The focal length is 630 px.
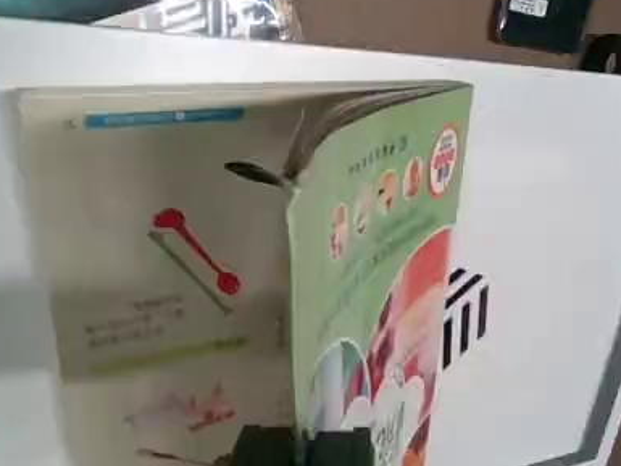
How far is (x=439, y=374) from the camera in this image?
1.091ft

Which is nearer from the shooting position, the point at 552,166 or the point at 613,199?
the point at 552,166

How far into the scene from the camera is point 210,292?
0.809 ft

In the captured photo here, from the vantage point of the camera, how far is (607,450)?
40.3 centimetres

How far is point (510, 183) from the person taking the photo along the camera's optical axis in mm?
305

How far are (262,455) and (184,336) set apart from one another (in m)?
0.127

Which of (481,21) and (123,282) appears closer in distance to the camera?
(123,282)

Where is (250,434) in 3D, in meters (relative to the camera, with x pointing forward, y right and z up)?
(0.138, -0.013, -0.045)

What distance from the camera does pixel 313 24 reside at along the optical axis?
1.178 ft

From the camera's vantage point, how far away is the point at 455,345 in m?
0.329

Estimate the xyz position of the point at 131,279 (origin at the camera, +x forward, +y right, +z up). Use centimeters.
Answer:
(23.1, -6.5, -1.7)

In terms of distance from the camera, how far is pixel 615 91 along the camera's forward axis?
311 mm

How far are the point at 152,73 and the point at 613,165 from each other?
24.6cm

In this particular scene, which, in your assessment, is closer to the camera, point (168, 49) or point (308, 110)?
point (168, 49)

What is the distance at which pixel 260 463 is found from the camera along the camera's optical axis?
0.125 metres

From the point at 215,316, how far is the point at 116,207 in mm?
60

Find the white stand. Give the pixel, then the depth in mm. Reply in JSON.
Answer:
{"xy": [552, 274], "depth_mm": 340}

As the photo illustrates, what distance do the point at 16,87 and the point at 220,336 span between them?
0.117 m

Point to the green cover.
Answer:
(381, 308)

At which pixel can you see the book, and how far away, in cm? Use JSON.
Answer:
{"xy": [155, 302], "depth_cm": 23.8}
